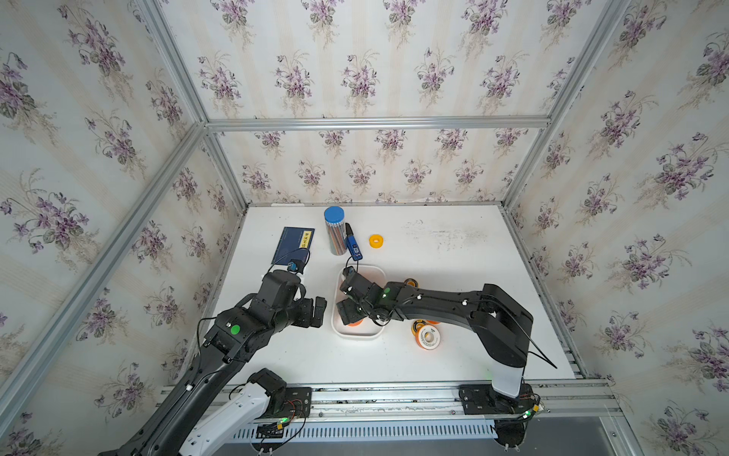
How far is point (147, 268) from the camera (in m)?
0.746
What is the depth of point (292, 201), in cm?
126.4
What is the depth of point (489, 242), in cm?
111.6
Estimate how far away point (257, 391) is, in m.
0.623
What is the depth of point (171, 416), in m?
0.397
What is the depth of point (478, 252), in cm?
109.5
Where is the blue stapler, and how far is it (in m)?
(355, 253), 1.028 m
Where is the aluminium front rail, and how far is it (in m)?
(406, 403), 0.762 m
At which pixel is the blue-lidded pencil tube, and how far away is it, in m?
(335, 216), 0.935 m
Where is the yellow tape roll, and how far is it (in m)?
(376, 241), 1.098 m
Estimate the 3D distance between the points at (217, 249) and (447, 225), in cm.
93.2
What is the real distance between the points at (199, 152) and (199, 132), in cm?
9.4
